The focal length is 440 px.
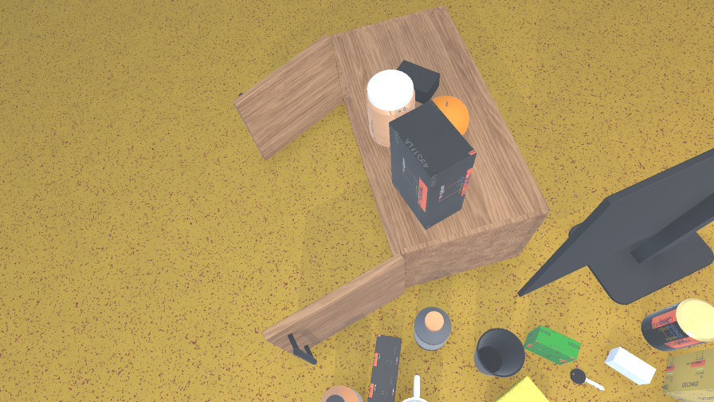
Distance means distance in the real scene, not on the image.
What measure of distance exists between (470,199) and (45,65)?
125.4 centimetres

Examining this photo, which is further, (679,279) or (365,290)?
(679,279)

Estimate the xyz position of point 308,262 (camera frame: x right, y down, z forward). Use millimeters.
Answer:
(-100, 128, 905)

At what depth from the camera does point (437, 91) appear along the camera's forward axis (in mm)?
804

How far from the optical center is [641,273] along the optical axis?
0.820m

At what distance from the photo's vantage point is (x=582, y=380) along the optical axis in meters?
0.758

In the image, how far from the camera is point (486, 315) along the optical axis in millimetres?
825

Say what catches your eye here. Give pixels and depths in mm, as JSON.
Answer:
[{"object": "can", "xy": [680, 325], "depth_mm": 676}, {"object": "bottle", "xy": [432, 329], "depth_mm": 700}, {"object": "box", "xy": [421, 80], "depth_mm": 773}]

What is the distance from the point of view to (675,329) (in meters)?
0.689

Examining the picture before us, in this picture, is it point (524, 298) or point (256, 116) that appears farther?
point (256, 116)

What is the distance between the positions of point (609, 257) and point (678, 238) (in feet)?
0.475

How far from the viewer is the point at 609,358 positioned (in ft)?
2.492

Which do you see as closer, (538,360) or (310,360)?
(310,360)

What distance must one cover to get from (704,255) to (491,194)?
1.537ft

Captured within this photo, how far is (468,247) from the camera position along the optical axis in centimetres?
73.3

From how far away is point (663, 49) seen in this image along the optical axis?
1.054 m

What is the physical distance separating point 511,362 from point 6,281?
1.051m

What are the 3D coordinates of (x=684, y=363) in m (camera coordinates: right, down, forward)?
(0.531, 0.263, 0.708)
